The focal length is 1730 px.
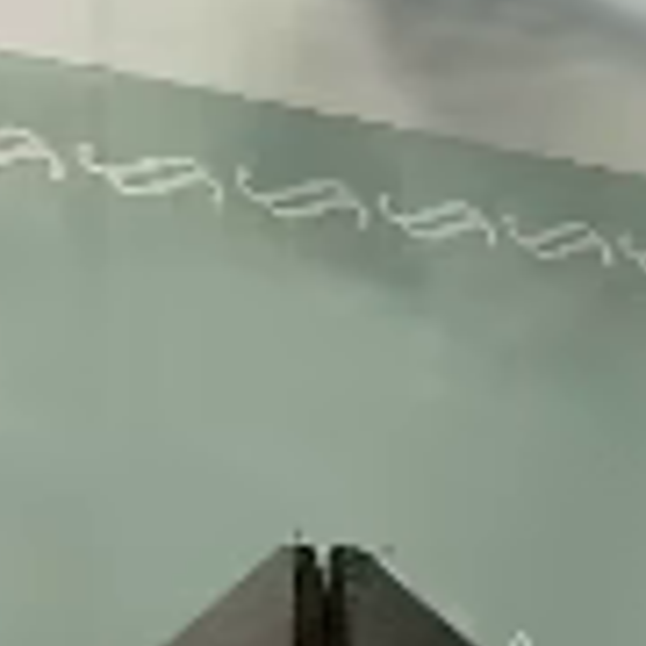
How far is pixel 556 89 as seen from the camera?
1.302ft

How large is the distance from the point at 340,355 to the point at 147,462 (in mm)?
51

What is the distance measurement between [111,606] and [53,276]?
0.062m

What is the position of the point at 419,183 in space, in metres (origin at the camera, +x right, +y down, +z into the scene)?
(0.021, -0.030, 0.371)

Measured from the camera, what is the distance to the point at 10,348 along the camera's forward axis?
31.2 cm

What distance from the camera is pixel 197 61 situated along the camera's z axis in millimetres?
341

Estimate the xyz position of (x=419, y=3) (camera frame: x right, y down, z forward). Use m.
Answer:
(0.021, -0.070, 0.376)

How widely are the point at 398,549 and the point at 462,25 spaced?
0.117m

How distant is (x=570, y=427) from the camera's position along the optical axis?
388 mm

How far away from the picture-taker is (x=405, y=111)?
37.0 centimetres

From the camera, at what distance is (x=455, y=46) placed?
381 millimetres

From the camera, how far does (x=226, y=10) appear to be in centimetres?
34.7

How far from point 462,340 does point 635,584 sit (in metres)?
0.073

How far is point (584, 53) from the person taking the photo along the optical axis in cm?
40.3

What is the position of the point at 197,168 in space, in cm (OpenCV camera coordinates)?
(-2.5, -3.0, 33.9)

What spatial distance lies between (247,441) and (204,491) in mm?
14

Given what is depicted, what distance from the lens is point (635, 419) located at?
0.400 metres

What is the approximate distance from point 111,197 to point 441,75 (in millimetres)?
88
